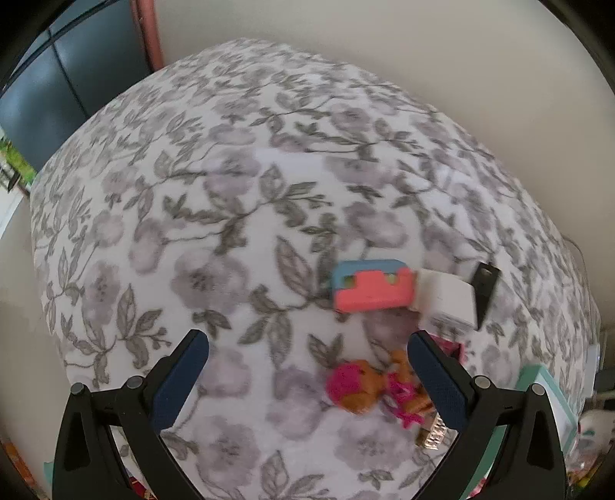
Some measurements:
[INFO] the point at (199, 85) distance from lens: 31.1 cm
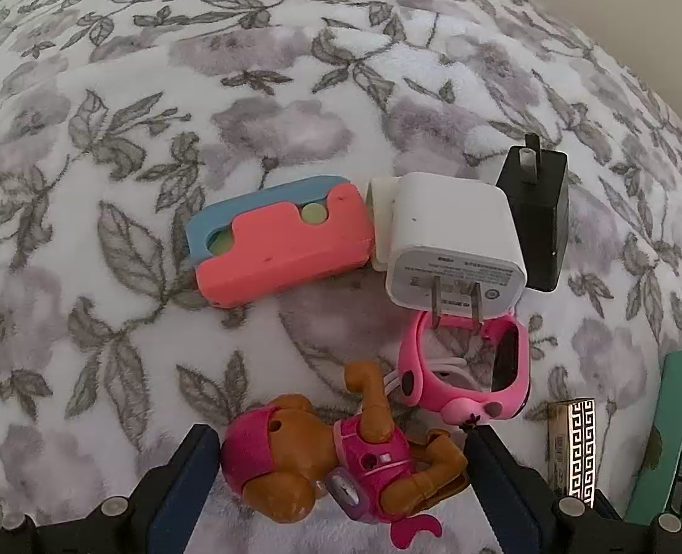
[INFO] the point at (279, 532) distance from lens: 12.4 cm
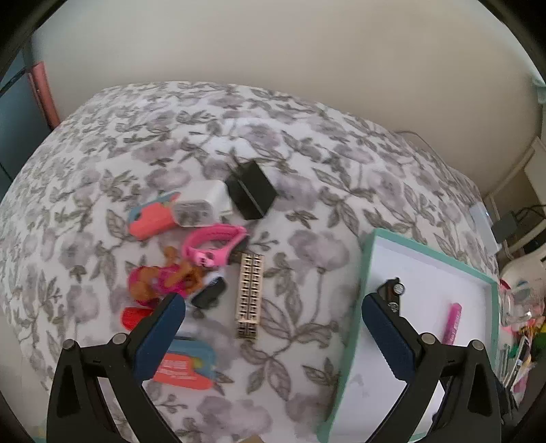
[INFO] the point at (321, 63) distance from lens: 33.5 cm
